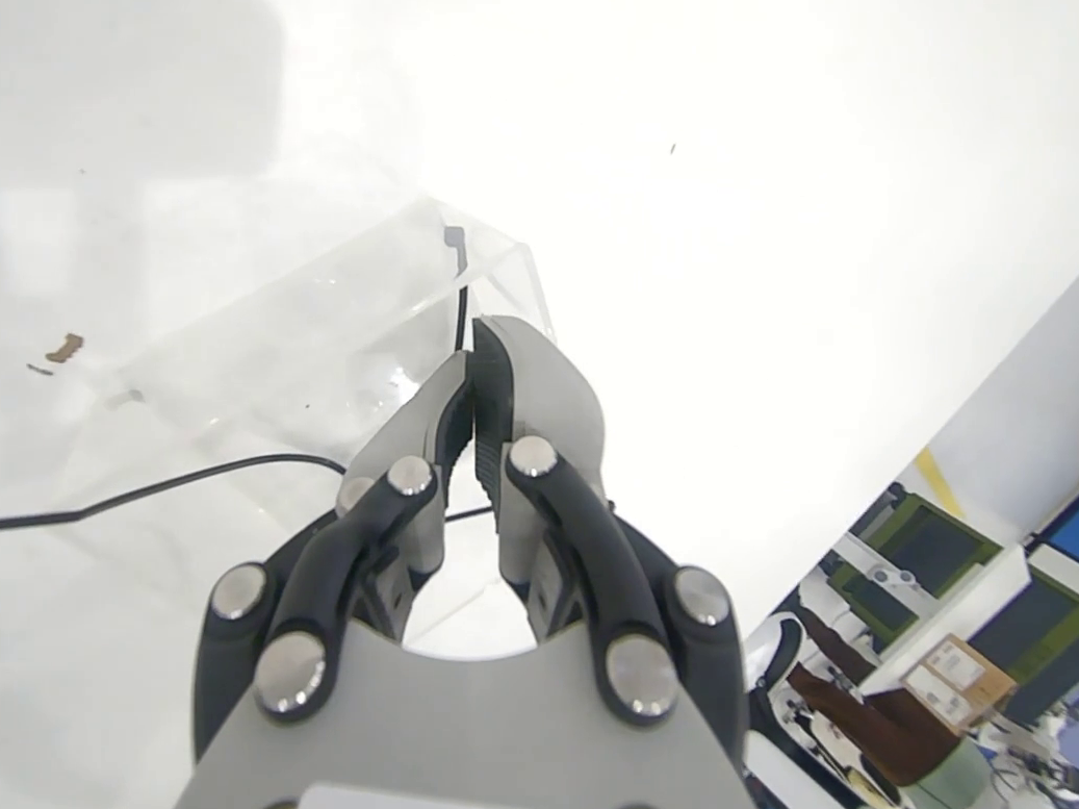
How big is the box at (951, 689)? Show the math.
Real span ≈ 22.1 cm
Edges: (931, 710), (983, 658)
Span in the image = √((983 − 931)² + (710 − 658)²) = 74 px
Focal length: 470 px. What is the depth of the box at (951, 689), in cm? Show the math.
Distance from the camera = focal length × real span ÷ span in the image = 470 × 22.1 ÷ 74 = 140.4 cm
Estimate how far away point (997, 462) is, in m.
2.847
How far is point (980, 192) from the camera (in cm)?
22.4
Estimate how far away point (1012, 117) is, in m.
0.205
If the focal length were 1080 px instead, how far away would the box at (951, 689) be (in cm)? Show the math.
Distance from the camera = focal length × real span ÷ span in the image = 1080 × 22.1 ÷ 74 = 322.5 cm
